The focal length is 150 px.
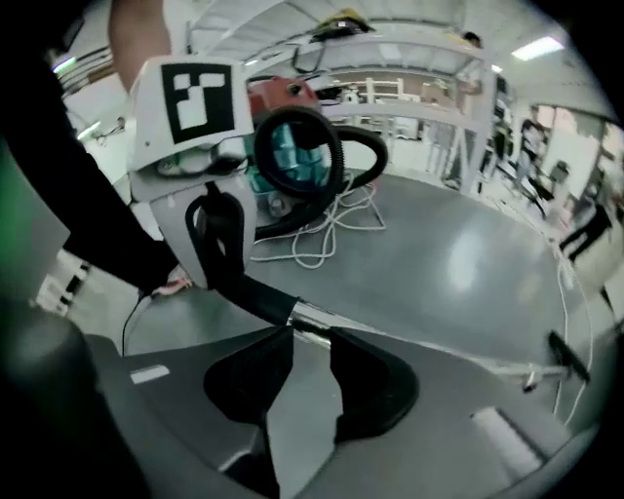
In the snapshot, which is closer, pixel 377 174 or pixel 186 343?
pixel 186 343

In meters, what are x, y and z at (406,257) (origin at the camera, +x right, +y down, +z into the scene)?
(0.247, 0.015, 0.350)

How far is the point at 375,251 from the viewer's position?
0.376 metres

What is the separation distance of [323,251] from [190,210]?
1.061ft

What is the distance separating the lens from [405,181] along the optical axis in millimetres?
642

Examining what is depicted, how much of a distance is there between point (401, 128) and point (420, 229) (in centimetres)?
551.8

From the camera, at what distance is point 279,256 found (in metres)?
0.401

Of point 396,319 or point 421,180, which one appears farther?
point 421,180

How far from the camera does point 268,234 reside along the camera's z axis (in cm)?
44.9

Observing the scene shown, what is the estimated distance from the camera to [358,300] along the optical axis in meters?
0.296

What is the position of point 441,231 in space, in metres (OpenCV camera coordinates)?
(0.427, -0.069, 0.394)

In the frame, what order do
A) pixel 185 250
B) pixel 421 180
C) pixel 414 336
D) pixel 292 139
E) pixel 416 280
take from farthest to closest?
pixel 421 180 > pixel 292 139 > pixel 416 280 > pixel 414 336 > pixel 185 250

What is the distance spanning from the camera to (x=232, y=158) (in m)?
0.094

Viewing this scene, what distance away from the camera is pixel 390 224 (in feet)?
1.445

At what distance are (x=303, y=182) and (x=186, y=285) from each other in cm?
47.4

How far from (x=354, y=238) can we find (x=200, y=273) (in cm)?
38.1

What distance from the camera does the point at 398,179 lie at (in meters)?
0.660
